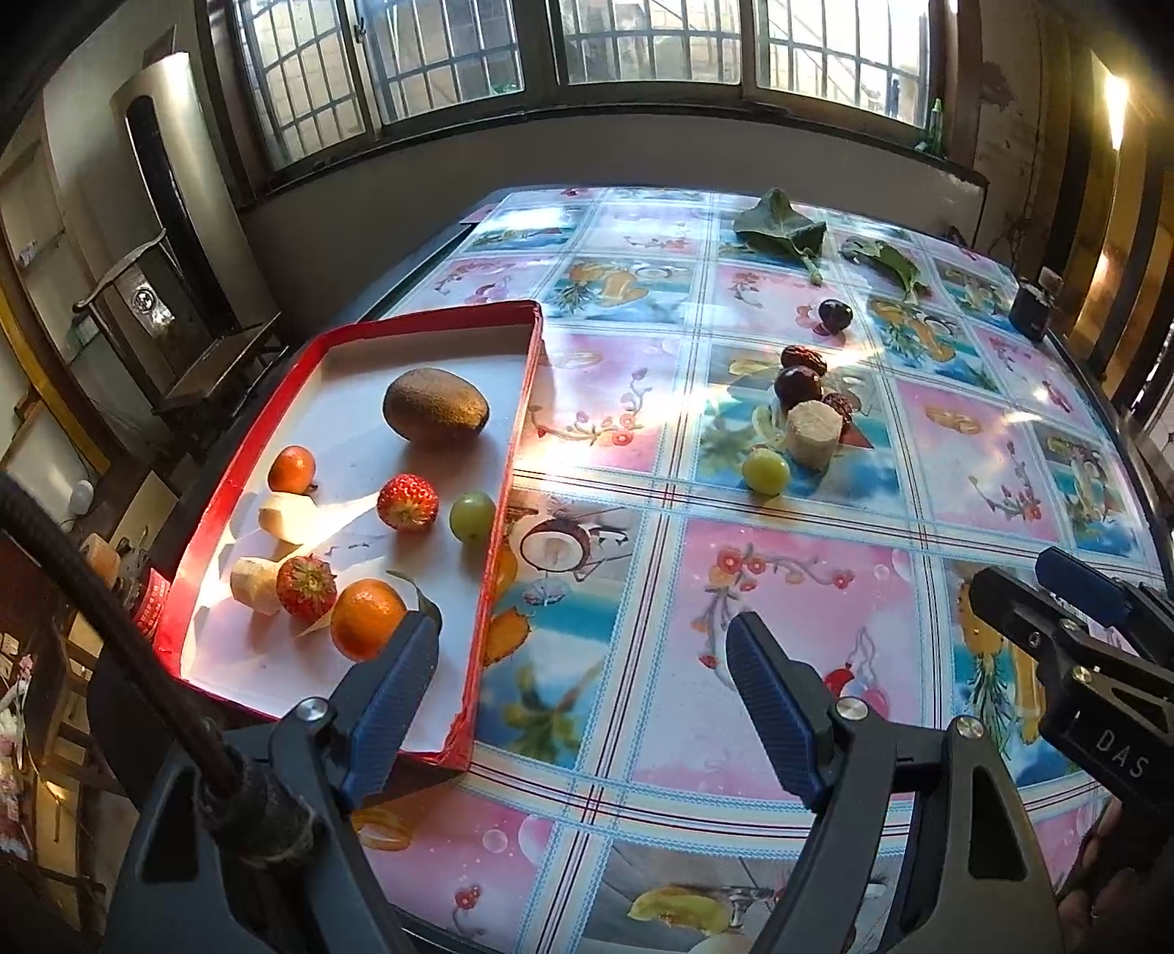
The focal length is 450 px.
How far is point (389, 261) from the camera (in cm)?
136.0
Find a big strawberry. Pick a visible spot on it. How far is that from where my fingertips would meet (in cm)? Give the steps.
Where the fingertips would meet: pixel (581, 613), depth ≈ 13.1 cm
Big strawberry: pixel (405, 505), depth ≈ 19.9 cm
Forward = object depth − fingertip depth = 19.9 − 13.1 = 6.8 cm
Right of the fingertips ≈ -8.2 cm
Down from the fingertips ≈ -3.0 cm
Total distance = √(forward² + right² + down²) = √(6.8² + (-8.2)² + (-3.0)²) = 11.1 cm
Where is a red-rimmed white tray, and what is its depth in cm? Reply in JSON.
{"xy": [246, 657], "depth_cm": 17.7}
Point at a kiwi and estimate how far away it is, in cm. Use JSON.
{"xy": [430, 405], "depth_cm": 22.4}
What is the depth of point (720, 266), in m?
0.374
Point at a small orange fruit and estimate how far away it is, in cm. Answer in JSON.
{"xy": [368, 610], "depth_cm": 15.6}
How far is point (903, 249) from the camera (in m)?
0.386
